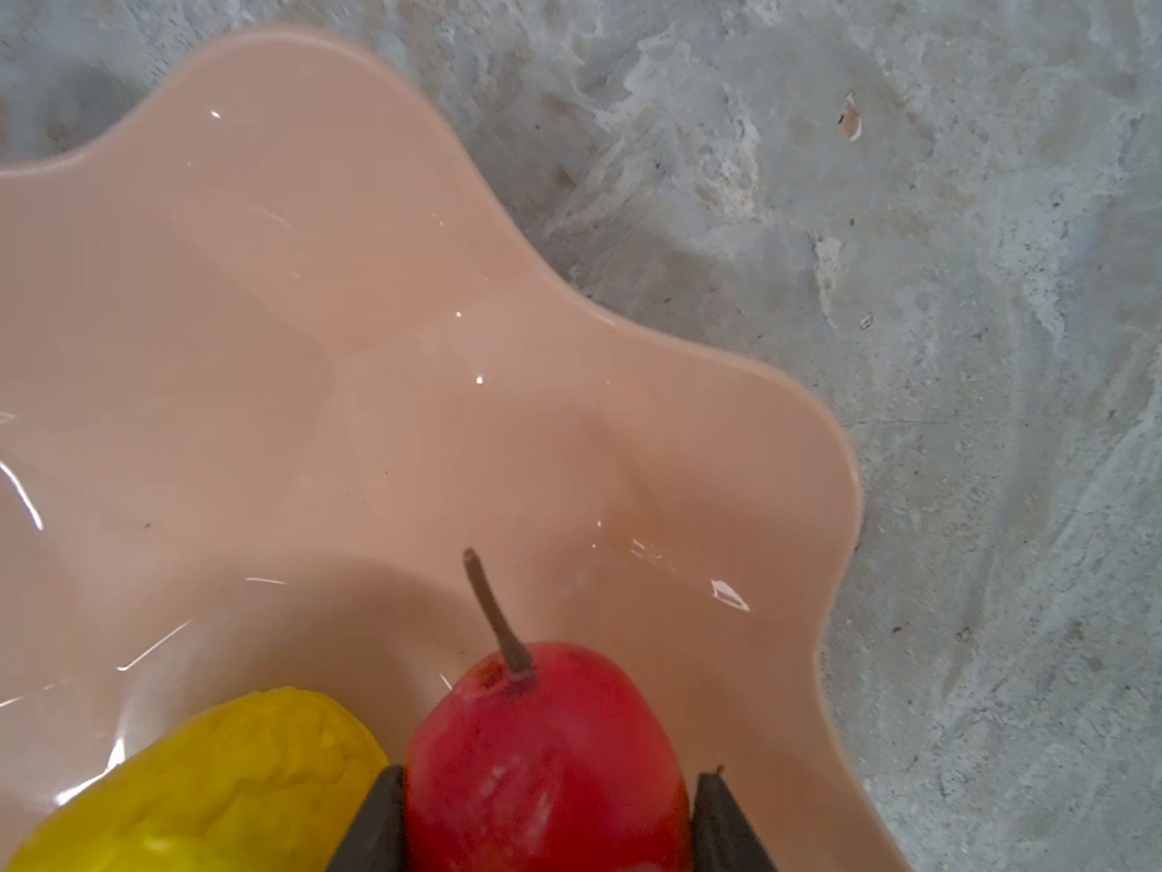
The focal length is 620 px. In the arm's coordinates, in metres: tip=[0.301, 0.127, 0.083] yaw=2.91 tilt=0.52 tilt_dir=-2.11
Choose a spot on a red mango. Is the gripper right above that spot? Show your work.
Red mango: pixel (541, 727)
Spot straight below the gripper: (582, 794)
Gap right in the image: about -0.008 m
Gap up in the image: about 0.017 m
Image right, in the arm's axes = (cos(yaw), sin(yaw)) = (cos(2.91), sin(2.91)) = (-0.973, 0.230)
Image up, in the arm's axes = (-sin(yaw), cos(yaw)) = (-0.230, -0.973)
Move = gap right * image right + gap up * image up = -0.008 * (-0.973, 0.230) + 0.017 * (-0.230, -0.973) = (0.004, -0.018) m
Target = tip + move = (0.301, 0.127) + (0.004, -0.018) = (0.305, 0.109) m
Length of the move = sqrt(0.004^2 + (-0.018)^2) = 0.018 m
Lined up (within 0.02 m)? 0.018 < 0.02, so yes
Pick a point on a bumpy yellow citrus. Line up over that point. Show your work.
Bumpy yellow citrus: pixel (189, 829)
Spot straight below the gripper: (582, 794)
Gap right in the image: about -0.059 m
Gap up in the image: about -0.005 m
Image right, in the arm's axes = (cos(yaw), sin(yaw)) = (cos(2.91), sin(2.91)) = (-0.973, 0.230)
Image up, in the arm's axes = (-sin(yaw), cos(yaw)) = (-0.230, -0.973)
Move = gap right * image right + gap up * image up = -0.059 * (-0.973, 0.230) + (-0.005) * (-0.230, -0.973) = (0.059, -0.009) m
Target = tip + move = (0.301, 0.127) + (0.059, -0.009) = (0.360, 0.118) m
Length of the move = sqrt(0.059^2 + (-0.009)^2) = 0.060 m
Lined up before moving (within 0.02 m)? 0.060 >= 0.02, so no
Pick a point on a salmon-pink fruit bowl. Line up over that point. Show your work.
Salmon-pink fruit bowl: pixel (210, 299)
Spot straight below the gripper: (582, 794)
Gap right in the image: about -0.065 m
Gap up in the image: about 0.075 m
Image right, in the arm's axes = (cos(yaw), sin(yaw)) = (cos(2.91), sin(2.91)) = (-0.973, 0.230)
Image up, in the arm's axes = (-sin(yaw), cos(yaw)) = (-0.230, -0.973)
Move = gap right * image right + gap up * image up = -0.065 * (-0.973, 0.230) + 0.075 * (-0.230, -0.973) = (0.046, -0.088) m
Target = tip + move = (0.301, 0.127) + (0.046, -0.088) = (0.347, 0.039) m
Length of the move = sqrt(0.046^2 + (-0.088)^2) = 0.099 m
Lined up before moving (within 0.02 m)? 0.099 >= 0.02, so no
